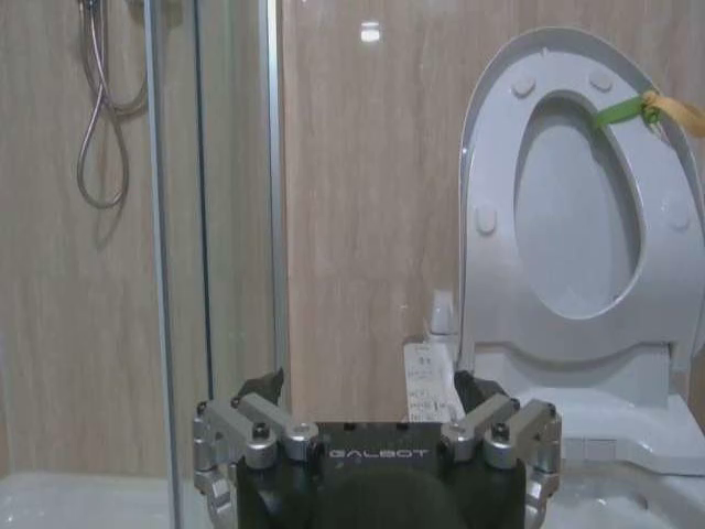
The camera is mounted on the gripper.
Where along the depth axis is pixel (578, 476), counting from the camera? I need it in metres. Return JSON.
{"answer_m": 0.578}

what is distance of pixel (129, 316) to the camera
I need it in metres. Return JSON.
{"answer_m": 0.998}

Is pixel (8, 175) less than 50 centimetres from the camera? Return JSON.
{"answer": false}

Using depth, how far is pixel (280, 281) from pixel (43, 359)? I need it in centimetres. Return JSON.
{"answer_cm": 71.6}

